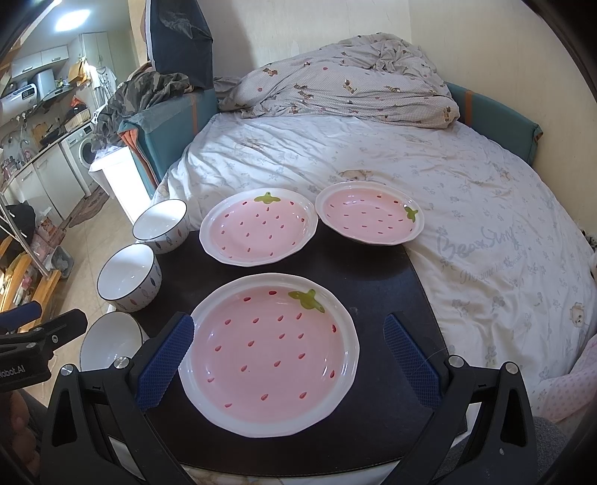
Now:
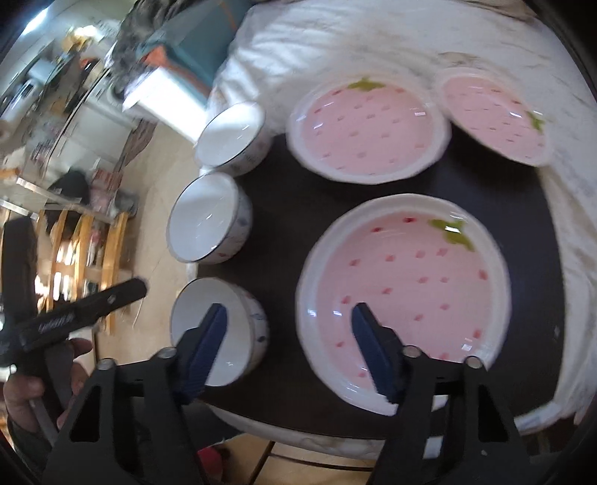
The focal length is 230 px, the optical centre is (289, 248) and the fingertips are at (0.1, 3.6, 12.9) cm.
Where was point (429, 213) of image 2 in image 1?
[289, 287]
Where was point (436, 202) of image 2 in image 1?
[295, 278]
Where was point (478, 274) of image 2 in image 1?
[330, 329]
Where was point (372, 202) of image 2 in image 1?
[244, 278]
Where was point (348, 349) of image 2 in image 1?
[217, 384]
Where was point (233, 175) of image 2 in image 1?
[155, 252]
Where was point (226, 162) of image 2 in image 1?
[151, 239]
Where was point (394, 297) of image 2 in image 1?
[258, 348]
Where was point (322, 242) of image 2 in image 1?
[205, 303]
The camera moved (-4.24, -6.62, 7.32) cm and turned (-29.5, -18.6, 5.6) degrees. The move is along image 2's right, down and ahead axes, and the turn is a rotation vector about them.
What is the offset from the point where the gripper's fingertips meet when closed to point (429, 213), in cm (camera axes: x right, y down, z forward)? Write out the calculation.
Match in image 1: (289, 287)
Lens distortion: too large to triangulate
Estimated depth ~ 17.7 cm
Right of the camera ~ 12.6 cm
Down from the camera ~ -3.1 cm
From the fingertips = (right, down, depth) - fingertips = (12.6, -3.1, 17.7) - (0.1, 3.6, 12.9) = (12.5, -6.7, 4.8) cm
Between the fingers? no
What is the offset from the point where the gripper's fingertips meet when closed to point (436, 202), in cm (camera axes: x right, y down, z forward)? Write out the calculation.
Match in image 1: (295, 278)
Lens distortion: too large to triangulate
Estimated depth ~ 17.2 cm
Right of the camera ~ 13.2 cm
Down from the camera ~ -4.2 cm
From the fingertips = (right, down, depth) - fingertips = (13.2, -4.2, 17.2) - (0.1, 3.6, 12.9) = (13.1, -7.8, 4.3) cm
Between the fingers? no
